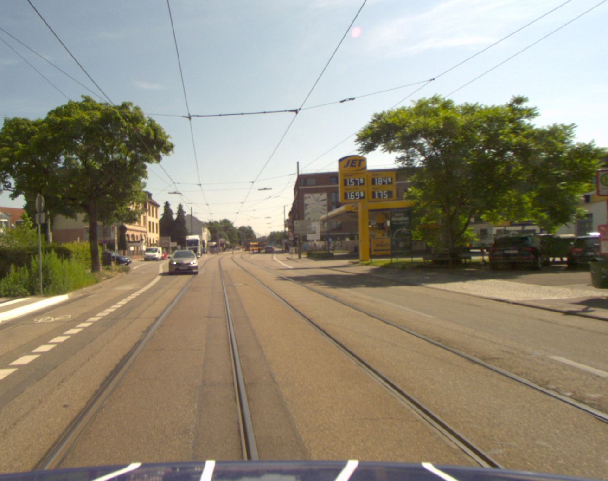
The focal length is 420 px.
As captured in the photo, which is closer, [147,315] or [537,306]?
[147,315]

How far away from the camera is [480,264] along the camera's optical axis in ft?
78.2

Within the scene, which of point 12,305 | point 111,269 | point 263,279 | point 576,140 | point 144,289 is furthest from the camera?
point 111,269

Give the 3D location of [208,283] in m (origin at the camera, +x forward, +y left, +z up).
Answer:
(19.74, 4.74, -2.08)

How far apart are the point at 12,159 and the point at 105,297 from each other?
8.05 metres

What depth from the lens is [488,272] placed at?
22.0 metres

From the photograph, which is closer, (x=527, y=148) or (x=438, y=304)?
(x=438, y=304)

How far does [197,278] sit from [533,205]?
18556 mm

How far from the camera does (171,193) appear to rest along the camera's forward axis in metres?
47.1

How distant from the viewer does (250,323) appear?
899cm

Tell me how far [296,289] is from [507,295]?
650cm

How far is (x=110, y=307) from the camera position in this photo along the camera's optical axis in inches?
447

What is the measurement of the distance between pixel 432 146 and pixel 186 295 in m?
13.3

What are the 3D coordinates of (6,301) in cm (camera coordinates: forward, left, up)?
(1148, 932, -190)

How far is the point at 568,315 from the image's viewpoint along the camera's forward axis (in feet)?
35.1

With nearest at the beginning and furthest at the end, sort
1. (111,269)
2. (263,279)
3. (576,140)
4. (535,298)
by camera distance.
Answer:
(535,298) < (263,279) < (576,140) < (111,269)

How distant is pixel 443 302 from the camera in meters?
12.5

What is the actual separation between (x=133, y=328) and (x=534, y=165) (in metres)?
19.2

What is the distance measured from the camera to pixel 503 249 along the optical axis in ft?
69.8

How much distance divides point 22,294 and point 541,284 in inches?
681

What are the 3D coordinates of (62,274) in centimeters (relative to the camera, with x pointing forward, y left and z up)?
(1421, 906, -126)

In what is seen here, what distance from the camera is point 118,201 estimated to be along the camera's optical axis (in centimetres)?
2206

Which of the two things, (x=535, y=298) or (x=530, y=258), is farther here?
(x=530, y=258)
